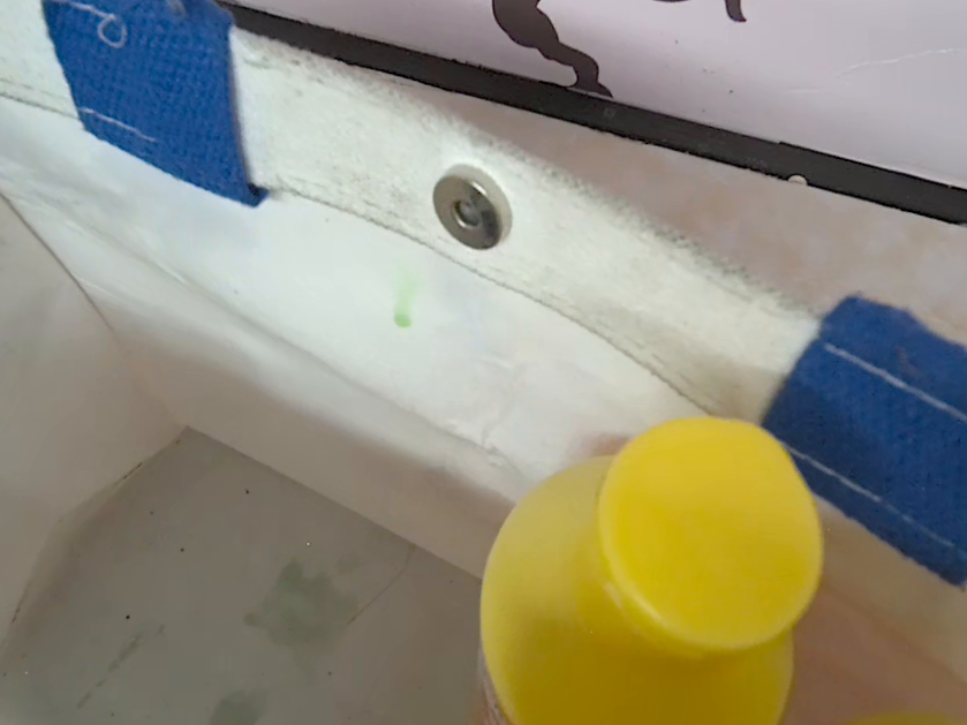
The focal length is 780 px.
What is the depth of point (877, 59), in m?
0.416
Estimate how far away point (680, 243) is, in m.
0.122
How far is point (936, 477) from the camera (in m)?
0.117
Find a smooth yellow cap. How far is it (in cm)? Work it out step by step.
Location: (710, 523)
Endpoints: (600, 551), (818, 520)
Apparent size = √((818 − 600)² + (551 − 520)²) = 220 px
Real size ≈ 2.9 cm
Depth = focal length × real size ÷ apparent size = 780 × 2.9 ÷ 220 = 10.3 cm
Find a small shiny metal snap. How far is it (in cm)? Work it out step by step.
Location: (471, 206)
Endpoints: (444, 175), (497, 242)
Apparent size = √((497 − 444)² + (242 − 175)²) = 85 px
Real size ≈ 1.4 cm
Depth = focal length × real size ÷ apparent size = 780 × 1.4 ÷ 85 = 12.8 cm
